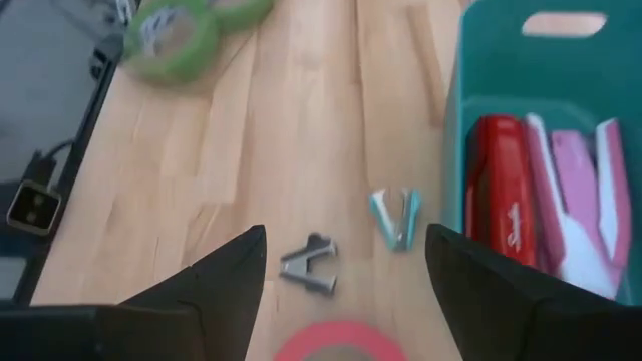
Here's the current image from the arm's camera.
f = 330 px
Vertical direction of the red-pink tape roll from the red stapler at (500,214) in the frame: down
To avoid the red stapler, the gripper should sidestep left.
Compared with the red-pink tape roll, the red stapler sits to the right in the photo.
